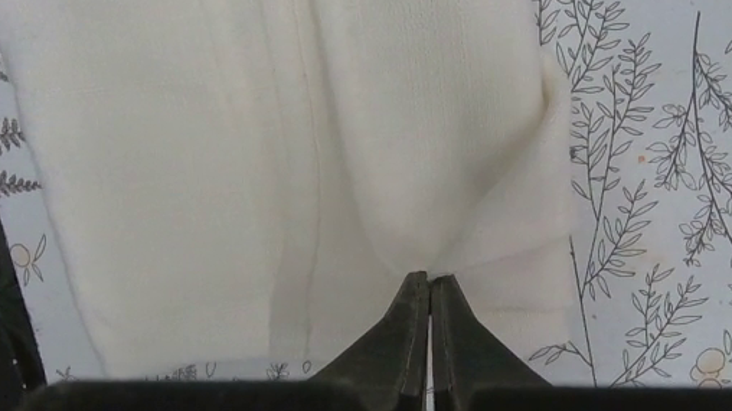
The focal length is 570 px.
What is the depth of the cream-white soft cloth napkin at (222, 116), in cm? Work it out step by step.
Physical size ≈ 16.8 cm
Endpoints: (24, 119), (568, 111)
Size in pixels = √((568 - 24)² + (119 - 111)²) = 544 px
Distance = focal length × physical size / size in pixels = 570 × 16.8 / 544 = 17.6 cm
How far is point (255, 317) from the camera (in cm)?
19.7
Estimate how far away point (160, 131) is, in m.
0.180
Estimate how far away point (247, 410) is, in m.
0.033
